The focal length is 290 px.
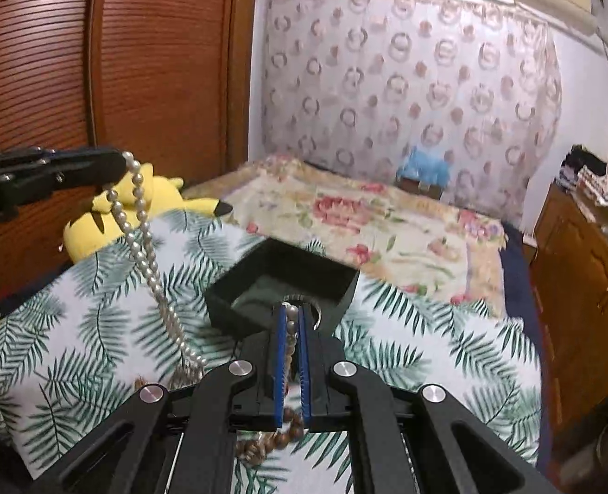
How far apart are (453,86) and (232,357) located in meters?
2.067

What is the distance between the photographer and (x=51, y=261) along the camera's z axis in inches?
28.93

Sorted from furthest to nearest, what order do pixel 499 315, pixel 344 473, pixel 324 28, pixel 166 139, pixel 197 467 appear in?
pixel 324 28 > pixel 166 139 > pixel 499 315 > pixel 344 473 > pixel 197 467

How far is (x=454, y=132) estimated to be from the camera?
1.699 metres

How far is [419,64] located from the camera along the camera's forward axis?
1561 mm

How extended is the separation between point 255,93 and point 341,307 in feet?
7.794

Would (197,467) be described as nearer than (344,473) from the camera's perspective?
Yes

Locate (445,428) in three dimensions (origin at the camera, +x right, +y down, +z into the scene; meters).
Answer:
(0.036, 0.046, 0.055)

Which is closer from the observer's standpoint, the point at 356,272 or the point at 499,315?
the point at 356,272

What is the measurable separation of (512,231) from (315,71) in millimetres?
1743

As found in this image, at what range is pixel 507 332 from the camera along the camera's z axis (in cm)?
31.9

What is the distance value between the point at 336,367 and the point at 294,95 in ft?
7.696

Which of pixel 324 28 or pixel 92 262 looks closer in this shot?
pixel 92 262

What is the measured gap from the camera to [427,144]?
1832 millimetres

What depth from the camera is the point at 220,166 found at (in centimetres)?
144.9

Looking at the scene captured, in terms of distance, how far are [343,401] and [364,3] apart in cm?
230.7

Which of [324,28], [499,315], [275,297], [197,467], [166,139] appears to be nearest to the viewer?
[197,467]

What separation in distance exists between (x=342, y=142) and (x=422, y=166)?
0.638m

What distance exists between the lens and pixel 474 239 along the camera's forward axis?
1.112 m

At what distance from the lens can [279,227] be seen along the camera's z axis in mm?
1034

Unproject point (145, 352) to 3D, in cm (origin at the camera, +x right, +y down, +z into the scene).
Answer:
(-17.6, 12.0, 27.0)

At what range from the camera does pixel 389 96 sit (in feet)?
5.820

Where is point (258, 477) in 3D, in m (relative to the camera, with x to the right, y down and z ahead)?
(-0.036, 0.196, 0.182)
